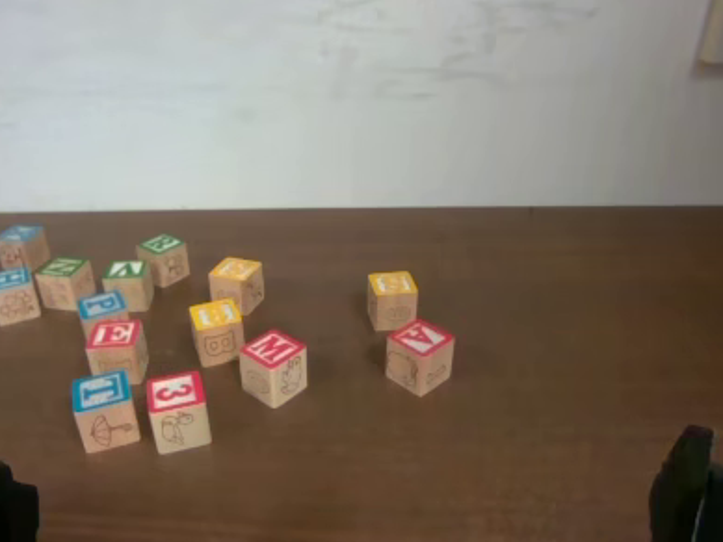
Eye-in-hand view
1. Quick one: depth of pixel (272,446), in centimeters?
33.3 cm
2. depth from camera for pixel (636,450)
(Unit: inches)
13.3 in
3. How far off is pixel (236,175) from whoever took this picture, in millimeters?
609 mm
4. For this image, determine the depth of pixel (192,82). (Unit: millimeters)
560 mm
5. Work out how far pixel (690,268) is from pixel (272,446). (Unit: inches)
15.3 in
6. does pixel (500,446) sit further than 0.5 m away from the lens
no
